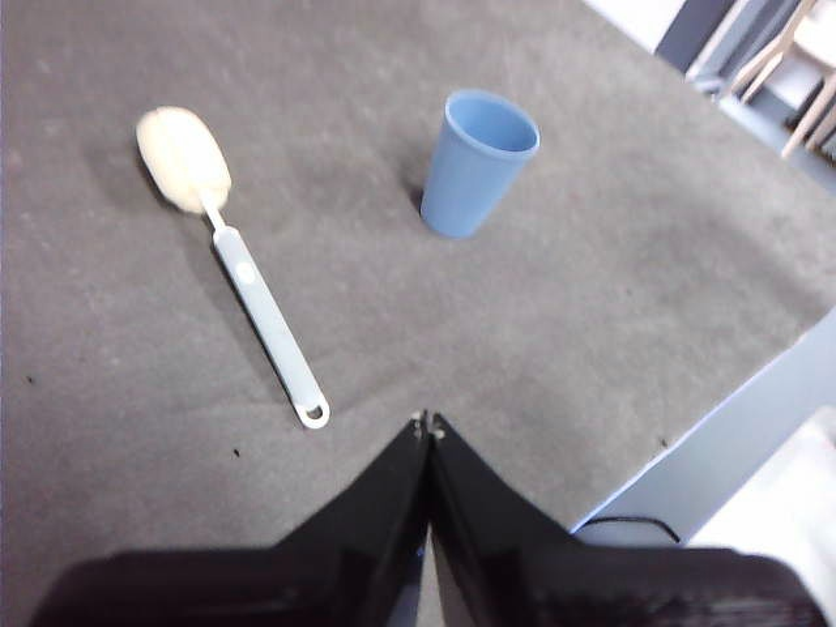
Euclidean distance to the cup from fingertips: 36 centimeters
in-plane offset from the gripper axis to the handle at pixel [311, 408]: left by 8 centimeters; down by 12 centimeters
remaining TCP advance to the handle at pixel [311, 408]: 22 centimeters
